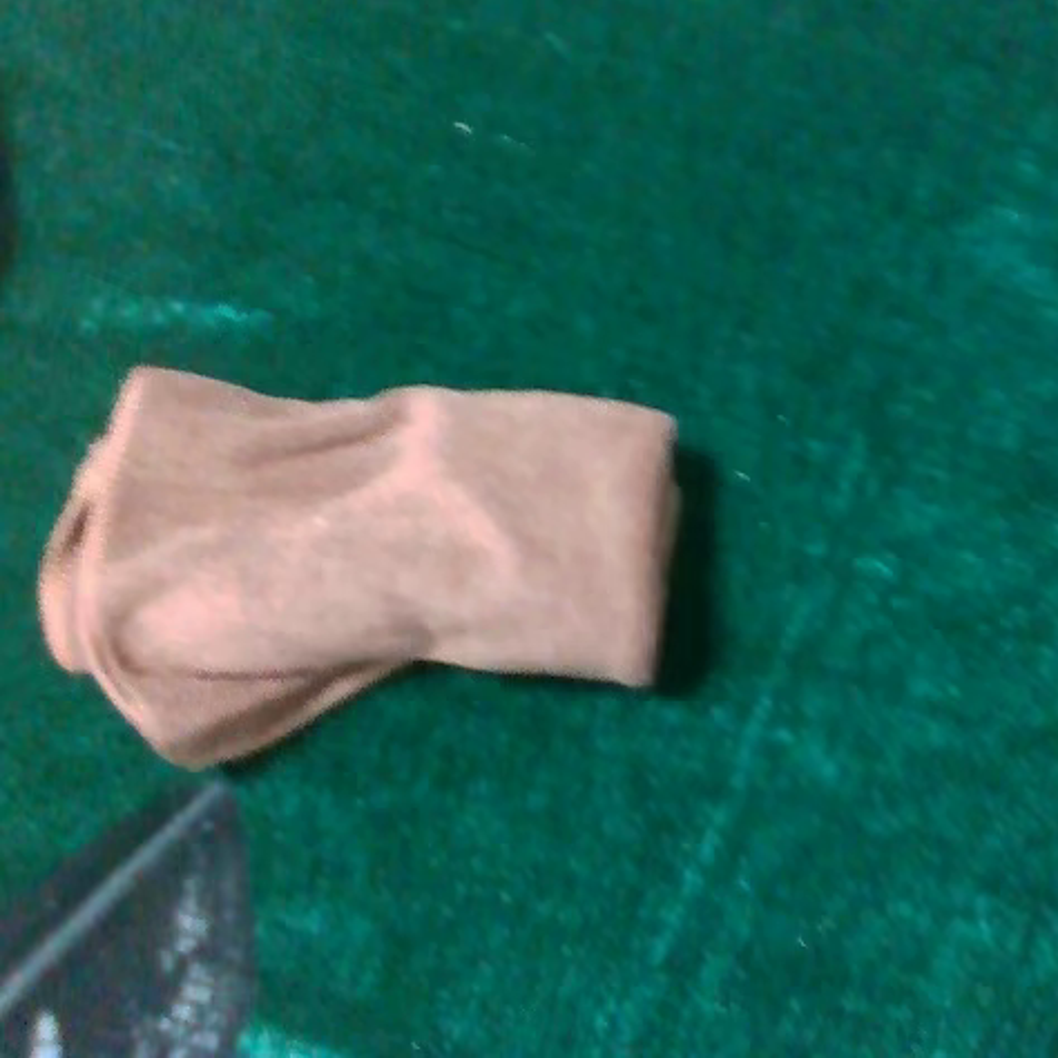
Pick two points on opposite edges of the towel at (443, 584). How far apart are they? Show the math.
Actual size ~ 17.5 cm
Edges: (44, 559), (663, 598)
Apparent size = sqrt((663 - 44)**2 + (598 - 559)**2) = 620 px
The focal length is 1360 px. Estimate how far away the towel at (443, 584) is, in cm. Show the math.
Depth = focal length * actual size / apparent size = 1360 * 17.5 / 620 = 38.4 cm
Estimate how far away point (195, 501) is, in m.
0.38
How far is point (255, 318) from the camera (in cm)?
41.1
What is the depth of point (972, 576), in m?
0.42
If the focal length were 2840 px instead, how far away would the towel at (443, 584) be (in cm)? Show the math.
Depth = focal length * actual size / apparent size = 2840 * 17.5 / 620 = 80.2 cm
